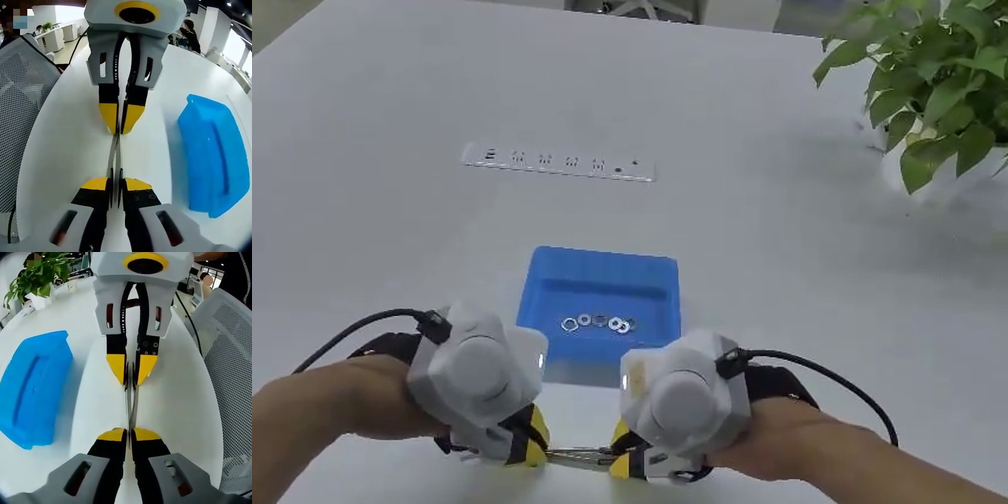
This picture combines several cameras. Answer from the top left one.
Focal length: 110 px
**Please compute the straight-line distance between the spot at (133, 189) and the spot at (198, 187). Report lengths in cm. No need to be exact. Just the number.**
9

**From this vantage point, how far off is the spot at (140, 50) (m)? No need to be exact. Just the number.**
0.09

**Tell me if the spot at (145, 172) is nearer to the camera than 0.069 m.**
nope

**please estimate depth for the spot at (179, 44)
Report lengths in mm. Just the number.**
1604

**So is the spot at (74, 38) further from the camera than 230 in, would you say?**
nope

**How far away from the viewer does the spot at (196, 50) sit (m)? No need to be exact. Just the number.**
1.39

